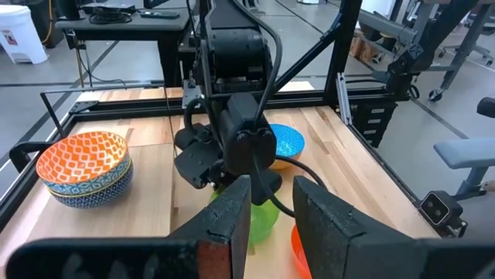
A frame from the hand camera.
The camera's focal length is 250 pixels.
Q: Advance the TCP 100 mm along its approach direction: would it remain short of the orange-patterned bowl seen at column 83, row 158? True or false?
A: True
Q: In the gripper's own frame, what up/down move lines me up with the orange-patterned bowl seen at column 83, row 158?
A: Down by 104 mm
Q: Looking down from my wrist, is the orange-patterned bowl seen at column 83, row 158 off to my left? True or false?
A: True
